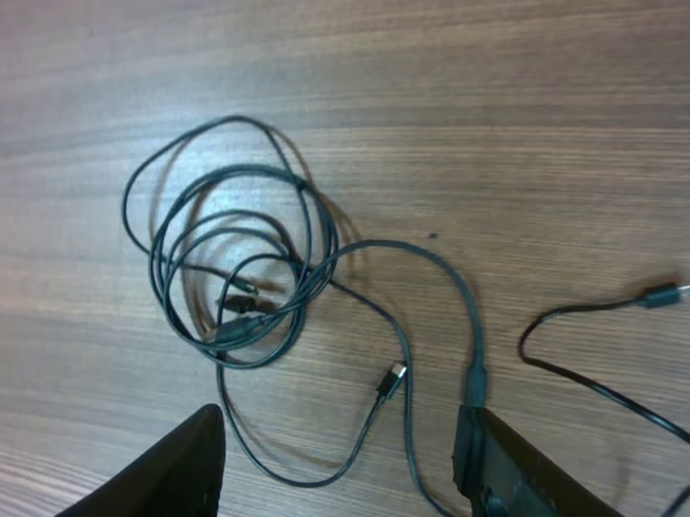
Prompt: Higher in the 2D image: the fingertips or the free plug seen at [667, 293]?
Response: The free plug seen at [667, 293]

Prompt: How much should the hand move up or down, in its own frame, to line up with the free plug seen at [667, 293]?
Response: 0.050 m down

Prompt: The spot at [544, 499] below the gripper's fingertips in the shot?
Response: Yep

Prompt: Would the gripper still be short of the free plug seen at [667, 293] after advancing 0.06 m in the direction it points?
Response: Yep

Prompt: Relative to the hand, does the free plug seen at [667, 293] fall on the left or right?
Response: right

